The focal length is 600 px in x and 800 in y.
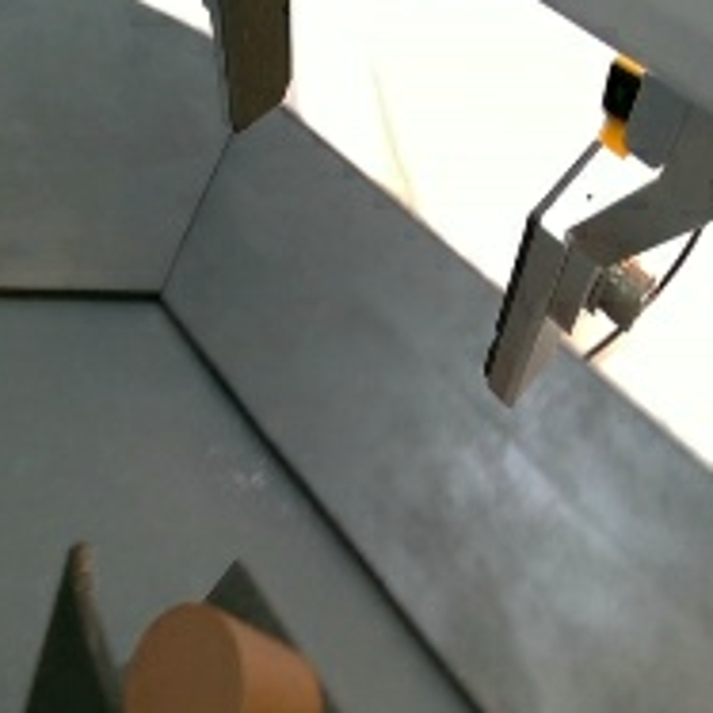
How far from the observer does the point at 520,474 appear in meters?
0.424

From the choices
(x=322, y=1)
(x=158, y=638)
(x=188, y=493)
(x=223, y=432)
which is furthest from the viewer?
(x=322, y=1)

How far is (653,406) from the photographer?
50.4 centimetres

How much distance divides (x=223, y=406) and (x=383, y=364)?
0.129m

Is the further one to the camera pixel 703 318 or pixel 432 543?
pixel 703 318

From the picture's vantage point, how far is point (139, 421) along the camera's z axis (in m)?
0.404

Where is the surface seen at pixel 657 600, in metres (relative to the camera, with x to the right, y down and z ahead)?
(0.188, 0.115, 0.382)

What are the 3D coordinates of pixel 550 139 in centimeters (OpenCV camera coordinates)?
(19.1, -16.1, 59.0)

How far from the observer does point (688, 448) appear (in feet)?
1.401

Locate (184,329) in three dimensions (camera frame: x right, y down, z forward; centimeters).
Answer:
(-14.9, -1.7, 51.0)

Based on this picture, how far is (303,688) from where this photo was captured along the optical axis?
0.245 meters

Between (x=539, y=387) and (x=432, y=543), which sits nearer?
(x=432, y=543)

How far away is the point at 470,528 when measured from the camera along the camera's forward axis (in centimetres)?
41.1

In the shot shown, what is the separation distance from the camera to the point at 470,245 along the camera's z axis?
0.625m

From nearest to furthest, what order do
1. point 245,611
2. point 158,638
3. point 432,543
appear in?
point 158,638
point 245,611
point 432,543

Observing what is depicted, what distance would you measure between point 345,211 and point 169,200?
0.162 m

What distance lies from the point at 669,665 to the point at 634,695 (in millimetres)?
26

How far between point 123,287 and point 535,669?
380 mm

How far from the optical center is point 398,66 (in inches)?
26.37

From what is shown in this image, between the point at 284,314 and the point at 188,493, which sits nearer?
the point at 188,493

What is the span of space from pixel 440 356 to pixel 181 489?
21.0 cm

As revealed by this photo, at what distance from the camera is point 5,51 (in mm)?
425

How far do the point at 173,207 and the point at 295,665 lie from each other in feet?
1.273
